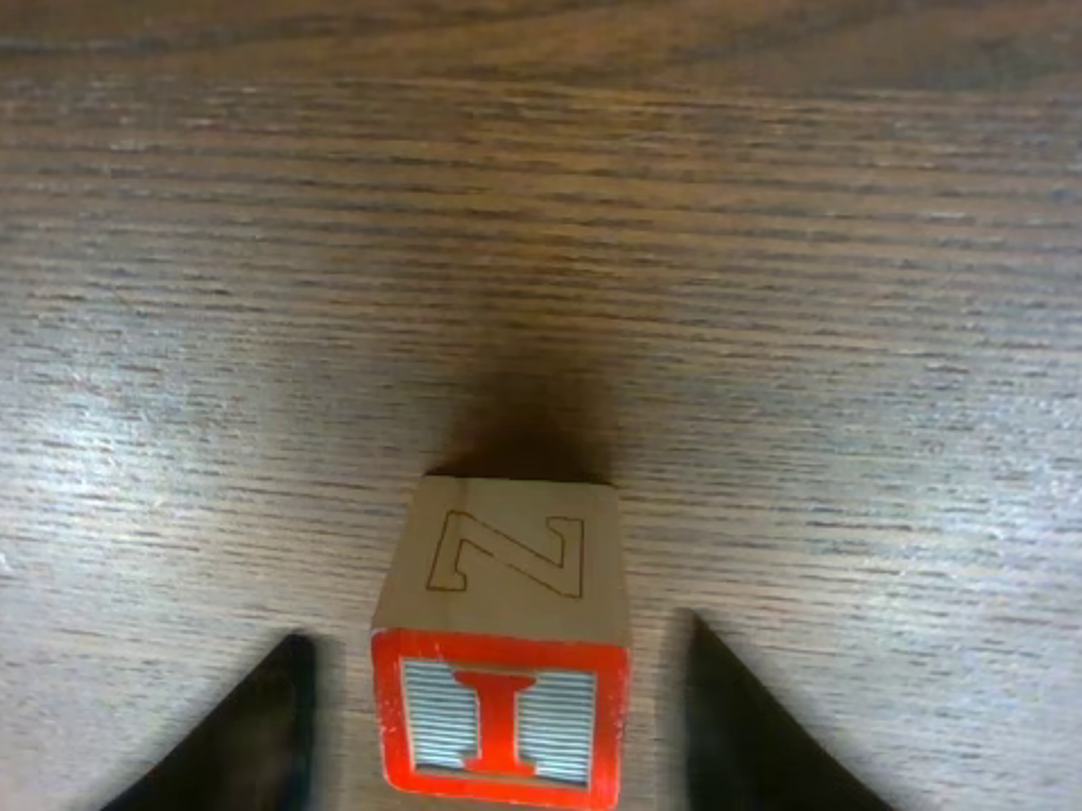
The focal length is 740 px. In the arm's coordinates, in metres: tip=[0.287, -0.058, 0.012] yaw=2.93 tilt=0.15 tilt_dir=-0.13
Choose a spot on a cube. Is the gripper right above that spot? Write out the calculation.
Cube: at (501, 619)
Going straight down, the gripper lands at: (466, 664)
Gap right in the image ≈ 0.004 m
Gap up in the image ≈ 0.013 m
Image right, in the arm's axes = (cos(yaw), sin(yaw)) = (cos(2.93), sin(2.93)) = (-0.978, 0.210)
Image up, in the arm's axes = (-sin(yaw), cos(yaw)) = (-0.210, -0.978)
Move = gap right × image right + gap up × image up = 0.004 × (-0.978, 0.210) + 0.013 × (-0.210, -0.978) = (-0.007, -0.012) m
Goal = tip + move = (0.287, -0.058) + (-0.007, -0.012) = (0.280, -0.070) m
Length of the move = √((-0.007)² + (-0.012)²) = 0.014 m
Lined up (within 0.02 m)? 0.014 < 0.02, so yes
